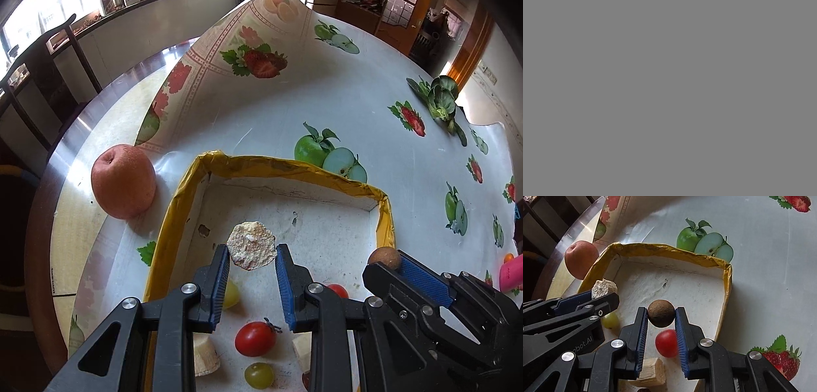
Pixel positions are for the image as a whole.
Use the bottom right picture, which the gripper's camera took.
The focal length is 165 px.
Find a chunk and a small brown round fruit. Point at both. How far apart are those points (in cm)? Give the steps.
Chunk: at (603, 288), depth ~ 17.6 cm
Small brown round fruit: at (661, 313), depth ~ 11.3 cm
Offset across the image ~ 6.5 cm
Depth offset = 17.6 - 11.3 = 6.3 cm
Distance = sqrt(offset across the image**2 + depth offset**2) = sqrt(6.5**2 + 6.3**2) = 9.1 cm
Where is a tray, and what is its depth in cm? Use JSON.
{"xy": [728, 284], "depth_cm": 16.3}
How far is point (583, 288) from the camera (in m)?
0.22
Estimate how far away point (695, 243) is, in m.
0.24
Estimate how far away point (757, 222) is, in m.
0.21
